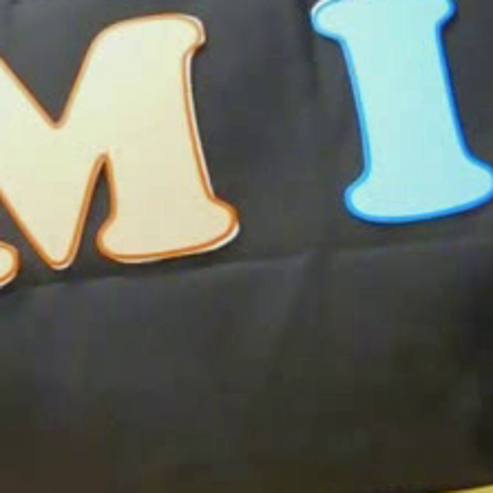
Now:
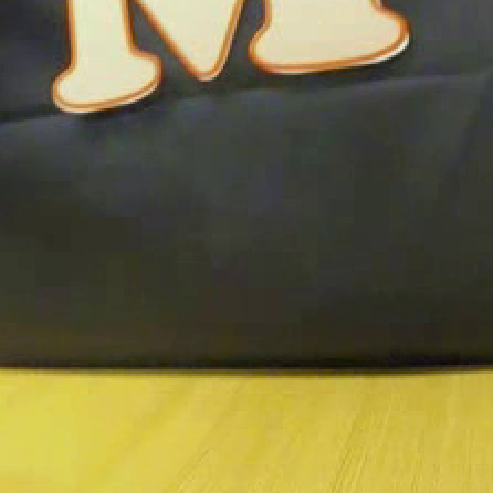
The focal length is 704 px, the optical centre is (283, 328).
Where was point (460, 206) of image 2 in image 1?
[288, 372]
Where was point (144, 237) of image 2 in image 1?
[6, 408]
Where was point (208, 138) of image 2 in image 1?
[62, 321]
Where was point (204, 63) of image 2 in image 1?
[57, 253]
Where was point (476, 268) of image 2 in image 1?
[306, 425]
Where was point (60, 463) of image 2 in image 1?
out of view
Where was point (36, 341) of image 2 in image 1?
out of view
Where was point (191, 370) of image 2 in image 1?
out of view
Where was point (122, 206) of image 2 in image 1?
out of view
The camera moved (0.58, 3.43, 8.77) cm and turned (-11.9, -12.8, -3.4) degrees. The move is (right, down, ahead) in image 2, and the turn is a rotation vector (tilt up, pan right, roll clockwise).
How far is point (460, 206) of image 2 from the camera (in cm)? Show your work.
In image 1: (288, 372)
Lens distortion: too large to triangulate
Estimated depth: about 64.7 cm
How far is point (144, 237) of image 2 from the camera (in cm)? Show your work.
In image 1: (6, 408)
Lens distortion: too large to triangulate
Estimated depth: about 73.3 cm
